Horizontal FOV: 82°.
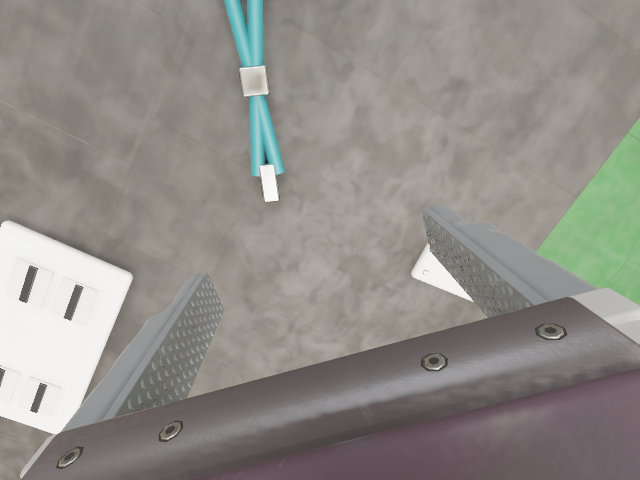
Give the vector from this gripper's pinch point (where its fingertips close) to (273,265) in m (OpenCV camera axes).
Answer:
(-0.060, 0.022, 0.292)

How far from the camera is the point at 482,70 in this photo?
40.7 centimetres

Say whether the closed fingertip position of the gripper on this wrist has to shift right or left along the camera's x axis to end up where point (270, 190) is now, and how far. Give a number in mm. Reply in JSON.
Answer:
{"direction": "left", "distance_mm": 57}

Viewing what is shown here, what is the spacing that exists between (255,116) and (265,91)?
0.093 ft

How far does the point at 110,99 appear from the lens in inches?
15.94

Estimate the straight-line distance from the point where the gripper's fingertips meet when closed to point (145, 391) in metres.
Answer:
0.097

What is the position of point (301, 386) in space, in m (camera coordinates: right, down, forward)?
(-0.004, 0.028, 0.070)

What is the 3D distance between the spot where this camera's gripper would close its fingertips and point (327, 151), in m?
0.272

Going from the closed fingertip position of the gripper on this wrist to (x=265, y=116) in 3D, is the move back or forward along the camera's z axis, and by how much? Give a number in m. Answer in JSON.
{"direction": "forward", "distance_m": 0.216}

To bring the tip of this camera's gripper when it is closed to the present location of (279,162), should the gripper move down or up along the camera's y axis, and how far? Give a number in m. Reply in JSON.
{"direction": "up", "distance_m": 0.100}

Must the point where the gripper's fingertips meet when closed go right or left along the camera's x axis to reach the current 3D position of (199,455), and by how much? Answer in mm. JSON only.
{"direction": "left", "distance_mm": 20}

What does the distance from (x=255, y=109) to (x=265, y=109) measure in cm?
1.1

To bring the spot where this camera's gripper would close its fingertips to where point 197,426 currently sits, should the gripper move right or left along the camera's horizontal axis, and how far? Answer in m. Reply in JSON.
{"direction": "left", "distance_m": 0.022}

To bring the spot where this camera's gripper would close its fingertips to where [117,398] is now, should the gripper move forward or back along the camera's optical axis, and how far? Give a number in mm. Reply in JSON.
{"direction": "back", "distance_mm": 81}

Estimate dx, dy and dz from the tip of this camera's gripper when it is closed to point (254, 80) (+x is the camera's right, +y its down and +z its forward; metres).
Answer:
(-0.069, -0.179, 0.200)

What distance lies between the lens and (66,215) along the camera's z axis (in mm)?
447

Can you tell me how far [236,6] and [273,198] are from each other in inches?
7.78

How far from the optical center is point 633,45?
404 mm

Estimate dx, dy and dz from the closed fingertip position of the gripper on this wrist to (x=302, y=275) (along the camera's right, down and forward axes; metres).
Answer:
(-0.023, 0.036, 0.298)

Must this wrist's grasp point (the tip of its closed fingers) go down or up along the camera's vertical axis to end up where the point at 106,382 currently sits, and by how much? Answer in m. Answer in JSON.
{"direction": "down", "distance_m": 0.033}
